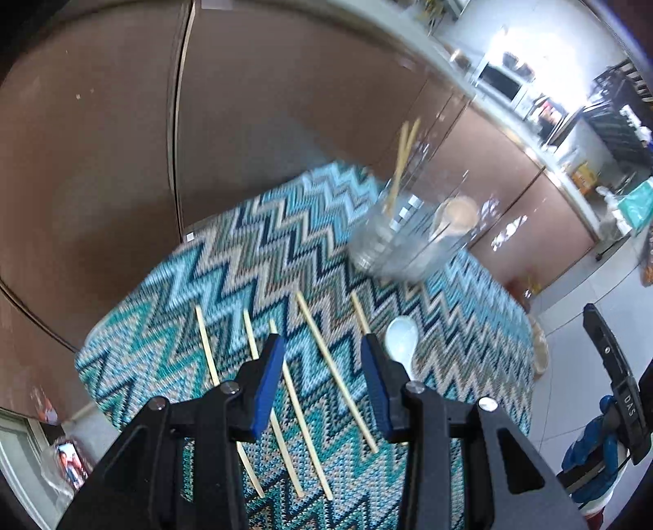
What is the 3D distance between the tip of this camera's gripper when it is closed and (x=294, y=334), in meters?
0.129

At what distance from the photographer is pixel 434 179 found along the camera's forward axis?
3.605 feet

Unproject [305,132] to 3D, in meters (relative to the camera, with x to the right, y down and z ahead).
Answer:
(-0.027, -0.219, 0.342)

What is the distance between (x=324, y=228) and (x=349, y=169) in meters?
0.197

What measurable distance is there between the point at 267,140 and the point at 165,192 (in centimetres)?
15.1

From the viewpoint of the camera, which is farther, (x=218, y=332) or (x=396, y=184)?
(x=396, y=184)

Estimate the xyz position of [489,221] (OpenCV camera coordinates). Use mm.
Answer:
(810, -256, 1000)

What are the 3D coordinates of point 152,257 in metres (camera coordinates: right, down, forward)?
(-0.239, -0.023, 0.294)

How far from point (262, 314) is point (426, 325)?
0.220 metres

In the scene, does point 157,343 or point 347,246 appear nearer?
point 157,343

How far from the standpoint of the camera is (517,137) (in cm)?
70.8

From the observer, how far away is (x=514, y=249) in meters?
0.963

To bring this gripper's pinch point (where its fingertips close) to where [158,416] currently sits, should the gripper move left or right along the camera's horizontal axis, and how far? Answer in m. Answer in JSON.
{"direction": "left", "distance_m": 0.052}

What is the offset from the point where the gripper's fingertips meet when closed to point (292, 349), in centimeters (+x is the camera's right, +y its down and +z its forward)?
(-3.0, 4.1, 11.2)

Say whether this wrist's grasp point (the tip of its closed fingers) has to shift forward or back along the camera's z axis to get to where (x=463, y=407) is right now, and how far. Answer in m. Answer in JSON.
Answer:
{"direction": "back", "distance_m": 0.062}

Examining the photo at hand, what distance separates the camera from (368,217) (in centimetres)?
29.6

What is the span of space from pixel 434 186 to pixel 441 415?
127.7 centimetres

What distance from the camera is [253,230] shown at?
311 mm

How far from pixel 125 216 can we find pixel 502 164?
49.85 inches

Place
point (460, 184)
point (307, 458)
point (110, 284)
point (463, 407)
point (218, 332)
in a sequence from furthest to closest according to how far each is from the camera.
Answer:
point (460, 184), point (110, 284), point (218, 332), point (307, 458), point (463, 407)

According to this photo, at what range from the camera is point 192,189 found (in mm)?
271

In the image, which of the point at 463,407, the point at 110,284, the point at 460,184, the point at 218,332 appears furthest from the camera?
the point at 460,184

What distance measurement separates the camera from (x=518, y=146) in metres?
0.727

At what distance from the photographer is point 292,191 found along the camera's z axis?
1.234ft

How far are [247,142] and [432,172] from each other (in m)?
1.083

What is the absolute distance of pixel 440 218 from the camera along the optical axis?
0.929 feet

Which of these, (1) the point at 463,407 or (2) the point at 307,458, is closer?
(1) the point at 463,407
